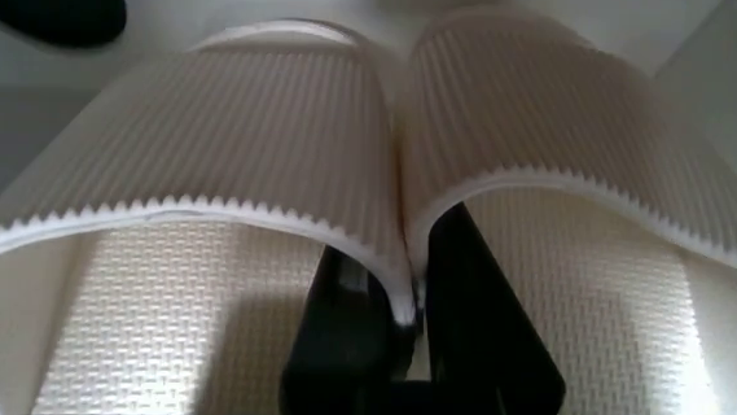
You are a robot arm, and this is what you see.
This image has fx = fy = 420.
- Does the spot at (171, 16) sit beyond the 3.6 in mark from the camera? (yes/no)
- yes
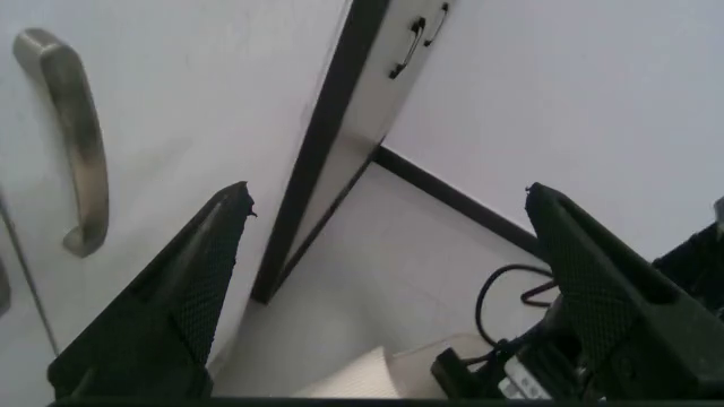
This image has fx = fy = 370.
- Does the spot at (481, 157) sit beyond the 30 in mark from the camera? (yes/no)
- yes
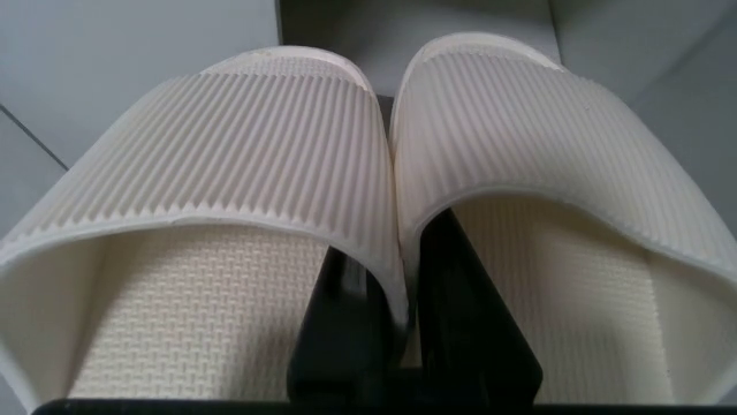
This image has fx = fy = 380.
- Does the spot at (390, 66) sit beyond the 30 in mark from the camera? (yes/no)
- no
